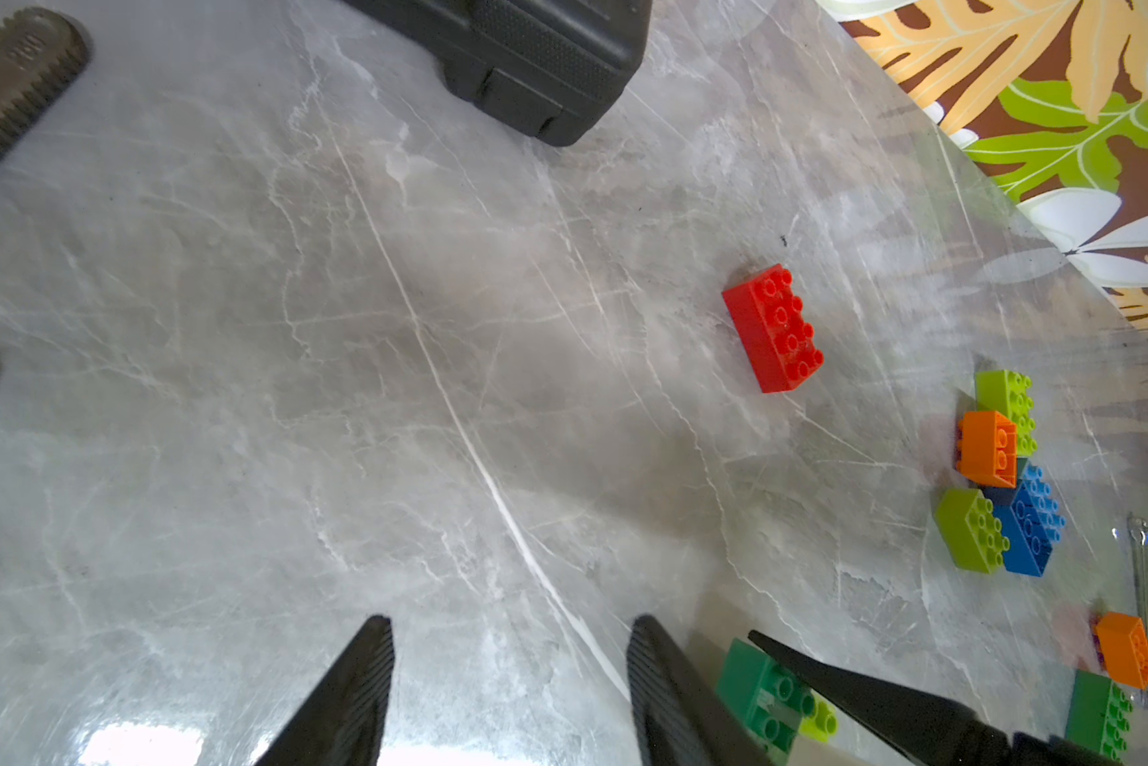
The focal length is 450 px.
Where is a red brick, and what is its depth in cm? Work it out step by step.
Position in the image: (772, 328)
Edges: (753, 277), (798, 385)
Apparent size = √((798 − 753)² + (385 − 277)²) = 117 px
Actual size ≈ 6.4 cm
Distance from the camera = focal length × actual size ÷ apparent size = 450 × 6.4 ÷ 117 = 24.6 cm
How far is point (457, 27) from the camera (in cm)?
16.9
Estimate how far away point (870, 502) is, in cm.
30.4
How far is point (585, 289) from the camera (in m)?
0.229
